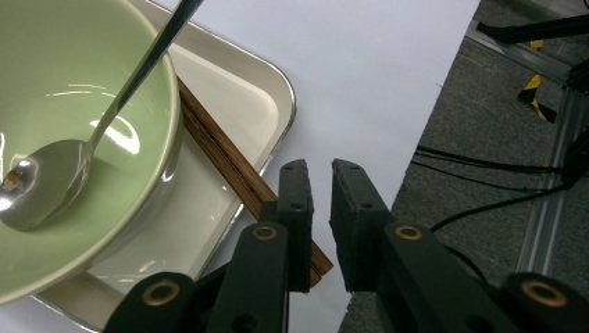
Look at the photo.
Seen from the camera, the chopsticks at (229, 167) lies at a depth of fifteen centimetres.
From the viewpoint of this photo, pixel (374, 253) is eight centimetres away.
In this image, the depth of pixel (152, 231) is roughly fifteen centimetres.
